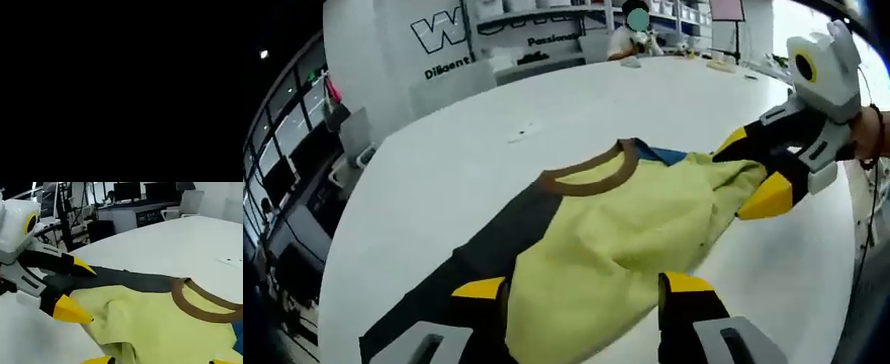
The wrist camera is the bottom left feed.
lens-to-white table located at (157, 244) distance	49.6 centimeters
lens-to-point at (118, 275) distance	34.9 centimeters
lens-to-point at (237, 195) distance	173.3 centimeters
